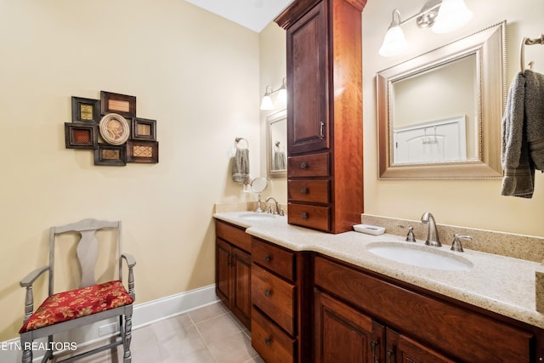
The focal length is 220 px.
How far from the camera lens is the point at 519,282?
0.73 metres

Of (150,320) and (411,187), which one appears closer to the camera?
(411,187)

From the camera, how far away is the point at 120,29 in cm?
188

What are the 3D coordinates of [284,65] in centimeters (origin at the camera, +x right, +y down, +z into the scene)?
(13, -120, 229)

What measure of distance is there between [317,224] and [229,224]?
879 millimetres

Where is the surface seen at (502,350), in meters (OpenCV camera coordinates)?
(0.63, 0.47, 0.61)

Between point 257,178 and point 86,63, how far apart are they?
1.76 m

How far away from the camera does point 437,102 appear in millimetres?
1211

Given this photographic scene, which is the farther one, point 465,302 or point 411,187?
point 411,187

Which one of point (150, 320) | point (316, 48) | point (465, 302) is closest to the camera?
point (465, 302)

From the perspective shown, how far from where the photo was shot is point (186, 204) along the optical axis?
218 cm

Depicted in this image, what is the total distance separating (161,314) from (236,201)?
1263 mm

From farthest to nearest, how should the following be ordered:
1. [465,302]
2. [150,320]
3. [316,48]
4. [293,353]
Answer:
[150,320] → [316,48] → [293,353] → [465,302]

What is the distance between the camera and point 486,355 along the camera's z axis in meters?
0.63

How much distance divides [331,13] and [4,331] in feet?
9.78

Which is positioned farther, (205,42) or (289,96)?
(205,42)

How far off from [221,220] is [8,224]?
146 centimetres

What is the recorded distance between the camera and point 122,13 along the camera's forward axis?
1889mm

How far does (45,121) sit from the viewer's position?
1597mm

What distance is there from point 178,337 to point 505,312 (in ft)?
6.64

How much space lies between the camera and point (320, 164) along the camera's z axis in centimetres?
145

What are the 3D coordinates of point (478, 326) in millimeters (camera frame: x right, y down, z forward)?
(604, 422, 647)

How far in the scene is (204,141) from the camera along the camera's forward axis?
229 cm
